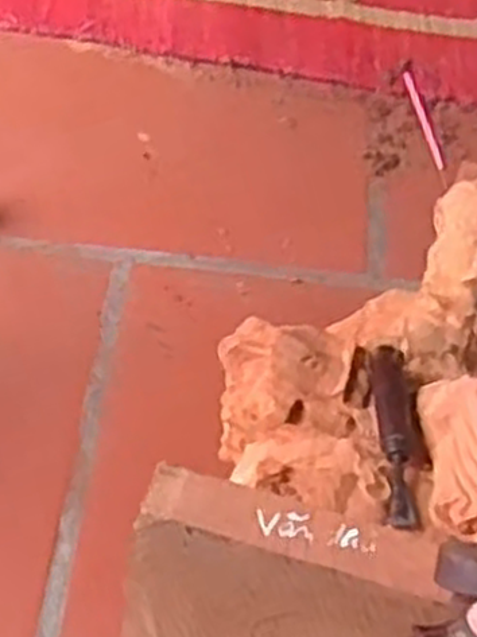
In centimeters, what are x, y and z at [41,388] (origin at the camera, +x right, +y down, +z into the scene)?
(-17.7, 6.3, 89.6)

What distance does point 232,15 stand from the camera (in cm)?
126.4

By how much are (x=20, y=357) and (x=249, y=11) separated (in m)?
0.586

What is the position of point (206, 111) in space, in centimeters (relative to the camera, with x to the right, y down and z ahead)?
(-3.6, -22.9, 114.3)

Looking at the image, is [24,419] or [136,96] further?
[136,96]

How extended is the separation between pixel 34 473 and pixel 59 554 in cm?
8.1

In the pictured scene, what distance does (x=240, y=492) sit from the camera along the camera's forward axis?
58.8cm

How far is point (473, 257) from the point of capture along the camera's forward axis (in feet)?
2.962

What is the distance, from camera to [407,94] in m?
1.187

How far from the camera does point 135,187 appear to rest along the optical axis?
106.1cm

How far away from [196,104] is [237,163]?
105mm

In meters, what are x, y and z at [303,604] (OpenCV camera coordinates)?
(0.038, 0.168, 0.587)

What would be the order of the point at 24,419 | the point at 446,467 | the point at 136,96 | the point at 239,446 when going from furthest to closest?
the point at 136,96
the point at 24,419
the point at 239,446
the point at 446,467

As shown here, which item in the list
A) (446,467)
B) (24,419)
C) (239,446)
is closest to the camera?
(446,467)

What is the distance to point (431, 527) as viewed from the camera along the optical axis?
65.3 cm

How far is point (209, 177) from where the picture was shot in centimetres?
107.9

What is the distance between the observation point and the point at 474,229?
91.7cm

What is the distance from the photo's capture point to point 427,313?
82.1cm

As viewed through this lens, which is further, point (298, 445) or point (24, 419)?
point (24, 419)

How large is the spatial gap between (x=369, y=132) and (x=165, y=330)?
36.4 cm

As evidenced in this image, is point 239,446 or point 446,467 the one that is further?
point 239,446

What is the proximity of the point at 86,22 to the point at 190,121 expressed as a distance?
211mm

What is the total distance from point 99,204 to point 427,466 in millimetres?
487
